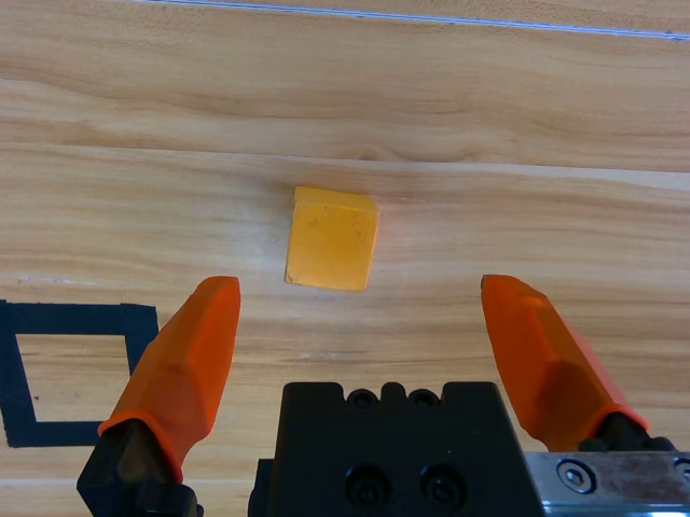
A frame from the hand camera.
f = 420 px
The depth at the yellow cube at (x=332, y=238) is 19.3 cm.
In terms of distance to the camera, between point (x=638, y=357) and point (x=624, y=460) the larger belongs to point (x=638, y=357).
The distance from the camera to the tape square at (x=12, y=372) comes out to 25.1 cm.
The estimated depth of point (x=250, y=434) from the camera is 27.5 cm.
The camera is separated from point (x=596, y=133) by 21.9 cm.
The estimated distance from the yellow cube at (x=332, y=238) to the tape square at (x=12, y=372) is 21.7 cm.
